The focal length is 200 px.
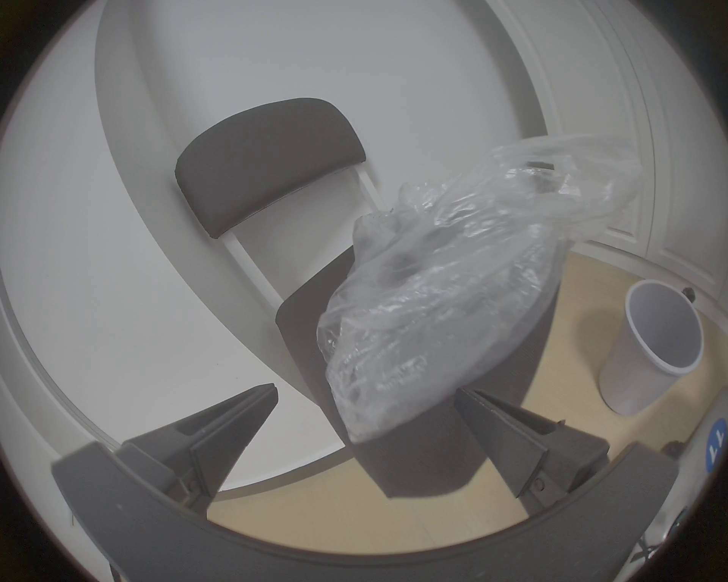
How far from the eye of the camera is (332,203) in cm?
46.8

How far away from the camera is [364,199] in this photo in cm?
49.3

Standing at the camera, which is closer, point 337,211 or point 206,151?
point 206,151

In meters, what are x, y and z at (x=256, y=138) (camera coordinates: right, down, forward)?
(-0.201, -0.286, 0.276)

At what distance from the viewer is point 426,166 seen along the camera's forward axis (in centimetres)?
52.4

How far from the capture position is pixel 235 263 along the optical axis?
0.329 metres

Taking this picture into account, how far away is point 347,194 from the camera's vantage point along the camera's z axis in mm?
472

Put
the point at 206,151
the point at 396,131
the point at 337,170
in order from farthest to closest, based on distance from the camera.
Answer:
the point at 396,131 > the point at 337,170 > the point at 206,151

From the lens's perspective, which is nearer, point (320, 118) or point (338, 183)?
point (320, 118)

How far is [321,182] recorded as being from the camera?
43.7 centimetres

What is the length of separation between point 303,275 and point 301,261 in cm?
3.9

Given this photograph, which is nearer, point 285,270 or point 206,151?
point 206,151

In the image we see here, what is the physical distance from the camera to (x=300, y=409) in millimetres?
327

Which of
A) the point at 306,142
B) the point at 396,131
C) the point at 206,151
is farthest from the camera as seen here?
the point at 396,131

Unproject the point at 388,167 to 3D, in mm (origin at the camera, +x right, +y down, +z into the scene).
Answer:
(67, -347, 488)

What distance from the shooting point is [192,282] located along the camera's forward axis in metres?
0.201

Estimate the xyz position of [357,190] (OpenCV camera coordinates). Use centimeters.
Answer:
(-1.7, -26.4, 47.5)

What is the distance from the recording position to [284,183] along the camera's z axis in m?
0.325

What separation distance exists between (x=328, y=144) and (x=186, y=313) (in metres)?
0.406

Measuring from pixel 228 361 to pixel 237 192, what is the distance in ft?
0.915

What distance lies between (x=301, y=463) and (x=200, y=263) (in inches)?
20.51

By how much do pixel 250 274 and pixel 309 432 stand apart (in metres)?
0.355

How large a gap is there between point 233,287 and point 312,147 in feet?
1.027
